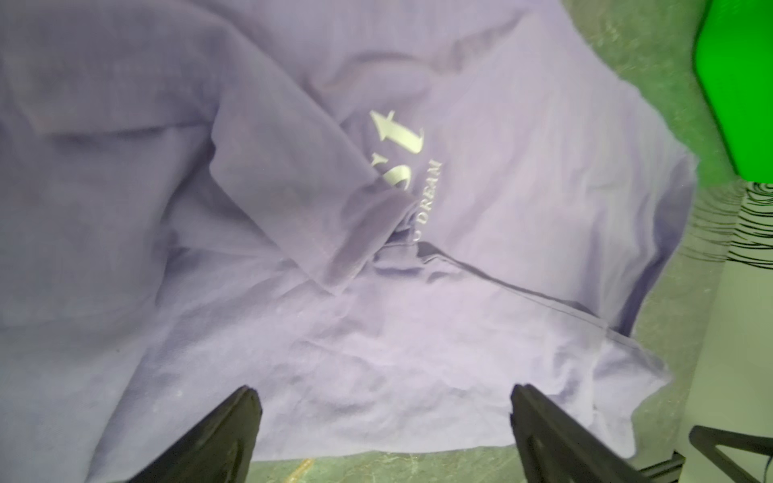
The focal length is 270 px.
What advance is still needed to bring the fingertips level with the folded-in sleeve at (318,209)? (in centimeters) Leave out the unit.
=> 9.3
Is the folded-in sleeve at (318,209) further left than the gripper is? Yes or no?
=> yes
